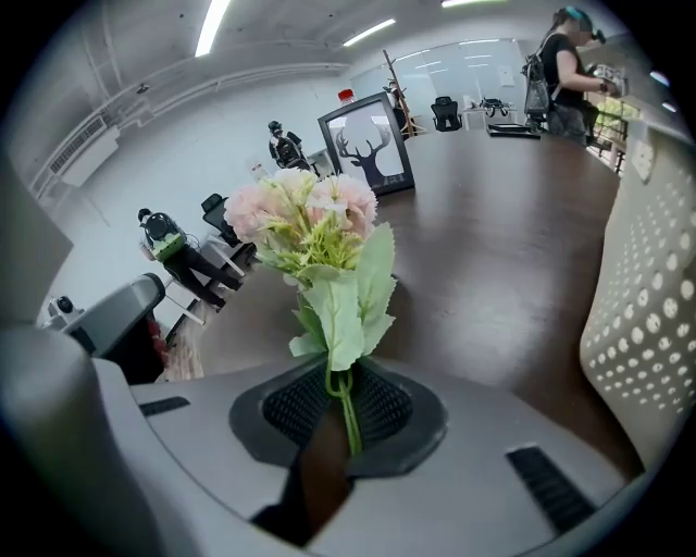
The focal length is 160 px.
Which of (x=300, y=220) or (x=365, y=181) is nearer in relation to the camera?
(x=300, y=220)

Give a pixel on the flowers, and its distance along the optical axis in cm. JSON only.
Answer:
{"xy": [310, 219], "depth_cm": 9.9}

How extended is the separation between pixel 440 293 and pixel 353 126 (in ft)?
1.15

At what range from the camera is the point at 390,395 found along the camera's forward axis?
0.201 ft

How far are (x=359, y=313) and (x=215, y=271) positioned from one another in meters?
2.29

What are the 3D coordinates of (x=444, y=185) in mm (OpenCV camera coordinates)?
(190, -168, 263)

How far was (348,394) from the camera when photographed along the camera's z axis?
0.09 meters

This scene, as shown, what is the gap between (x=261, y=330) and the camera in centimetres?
20.7

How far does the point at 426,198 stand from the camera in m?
0.26

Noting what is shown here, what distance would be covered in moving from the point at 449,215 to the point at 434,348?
0.610 ft

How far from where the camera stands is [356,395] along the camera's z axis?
0.09 metres

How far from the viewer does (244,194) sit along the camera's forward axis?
9.7 centimetres

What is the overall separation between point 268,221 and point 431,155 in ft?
1.80

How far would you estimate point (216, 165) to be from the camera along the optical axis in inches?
85.78

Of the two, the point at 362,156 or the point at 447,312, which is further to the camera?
the point at 362,156

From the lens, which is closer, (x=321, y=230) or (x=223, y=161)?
(x=321, y=230)

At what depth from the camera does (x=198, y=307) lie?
228.3cm

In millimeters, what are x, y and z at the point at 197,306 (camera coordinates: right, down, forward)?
(-2608, 575, 2325)
